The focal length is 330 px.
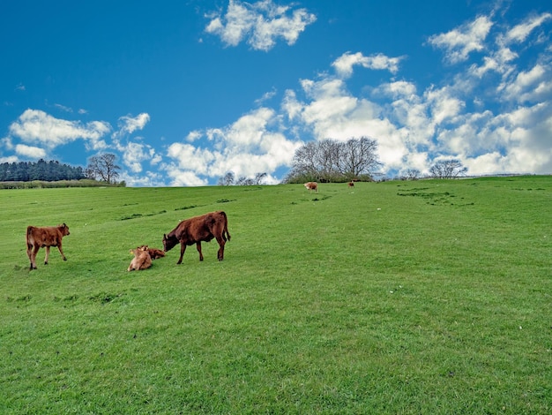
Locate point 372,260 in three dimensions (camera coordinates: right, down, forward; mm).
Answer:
(3053, 1687, 10484)

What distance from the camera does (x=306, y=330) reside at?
223 inches

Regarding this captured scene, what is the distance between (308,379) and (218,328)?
2.04m

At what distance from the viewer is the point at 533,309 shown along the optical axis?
262 inches

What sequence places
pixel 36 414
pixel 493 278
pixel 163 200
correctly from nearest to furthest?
1. pixel 36 414
2. pixel 493 278
3. pixel 163 200

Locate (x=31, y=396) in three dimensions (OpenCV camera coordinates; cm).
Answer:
(-317, 245, 429)

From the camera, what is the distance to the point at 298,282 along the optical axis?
27.8 ft

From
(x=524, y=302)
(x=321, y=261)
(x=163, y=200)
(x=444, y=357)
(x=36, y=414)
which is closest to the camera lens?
(x=36, y=414)

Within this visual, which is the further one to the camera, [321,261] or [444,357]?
[321,261]

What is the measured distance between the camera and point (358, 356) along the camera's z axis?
4883mm

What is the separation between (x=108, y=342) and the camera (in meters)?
5.54

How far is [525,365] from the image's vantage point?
4.70 m

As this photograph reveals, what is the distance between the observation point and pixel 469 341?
5371 mm

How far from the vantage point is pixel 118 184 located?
2835 inches

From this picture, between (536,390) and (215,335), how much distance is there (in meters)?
4.51

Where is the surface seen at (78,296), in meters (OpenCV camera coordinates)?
(-4.86, 2.18, 8.17)

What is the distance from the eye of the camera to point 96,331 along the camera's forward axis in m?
6.00

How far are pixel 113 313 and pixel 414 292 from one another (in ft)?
21.5

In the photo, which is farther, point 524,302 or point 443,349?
point 524,302

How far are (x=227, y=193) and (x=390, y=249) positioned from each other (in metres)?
27.2

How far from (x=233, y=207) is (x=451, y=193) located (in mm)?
18507

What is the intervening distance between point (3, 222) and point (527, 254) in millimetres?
29347

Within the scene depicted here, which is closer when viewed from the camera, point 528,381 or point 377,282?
point 528,381
